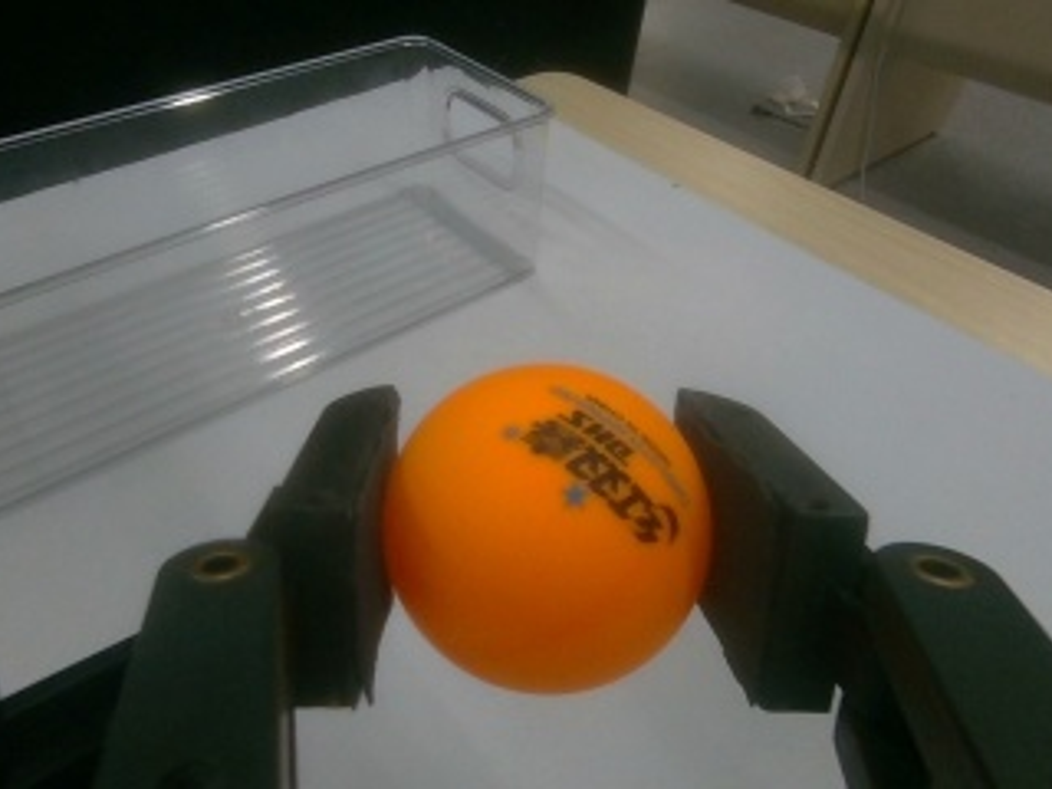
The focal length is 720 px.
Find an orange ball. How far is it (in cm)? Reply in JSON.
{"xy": [544, 511], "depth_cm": 6.8}
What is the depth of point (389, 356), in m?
0.281
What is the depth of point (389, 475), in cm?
8.4
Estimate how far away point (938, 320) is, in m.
0.299
